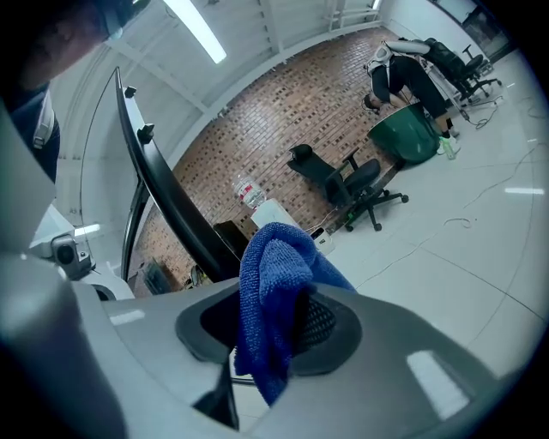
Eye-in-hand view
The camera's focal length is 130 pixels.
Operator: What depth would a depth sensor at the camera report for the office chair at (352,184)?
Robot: 2.9 feet
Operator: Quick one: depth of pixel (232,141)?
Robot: 4.9 feet
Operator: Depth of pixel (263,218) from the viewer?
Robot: 4.0 feet
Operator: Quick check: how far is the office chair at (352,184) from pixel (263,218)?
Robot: 2.6 feet
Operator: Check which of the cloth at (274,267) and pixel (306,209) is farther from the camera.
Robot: pixel (306,209)
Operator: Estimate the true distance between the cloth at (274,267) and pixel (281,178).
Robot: 4.9 feet
